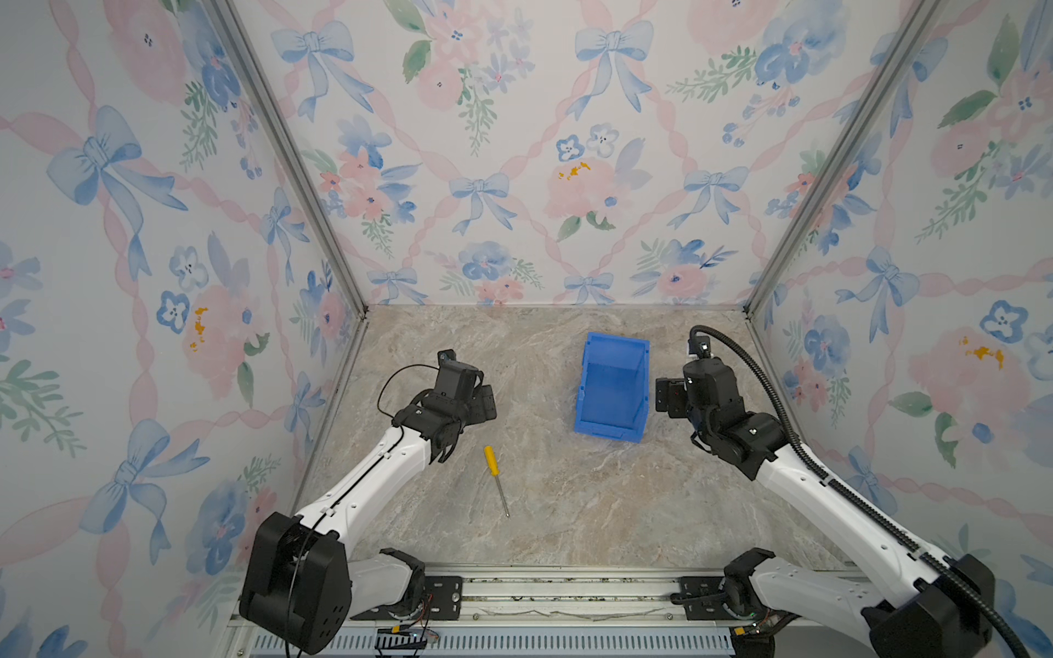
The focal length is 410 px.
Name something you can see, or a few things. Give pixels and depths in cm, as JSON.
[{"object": "blue plastic bin", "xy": [615, 378], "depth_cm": 106.4}]
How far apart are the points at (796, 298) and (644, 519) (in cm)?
70.1
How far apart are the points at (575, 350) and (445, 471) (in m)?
0.469
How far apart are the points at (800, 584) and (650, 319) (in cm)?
75.5
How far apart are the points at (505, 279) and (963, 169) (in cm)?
93.4
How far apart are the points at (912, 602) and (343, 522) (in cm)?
56.6
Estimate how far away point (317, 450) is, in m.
0.991
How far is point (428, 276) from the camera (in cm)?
117.3
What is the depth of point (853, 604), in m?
0.485
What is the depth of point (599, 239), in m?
1.084
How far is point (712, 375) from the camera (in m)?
0.571
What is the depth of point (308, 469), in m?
0.963
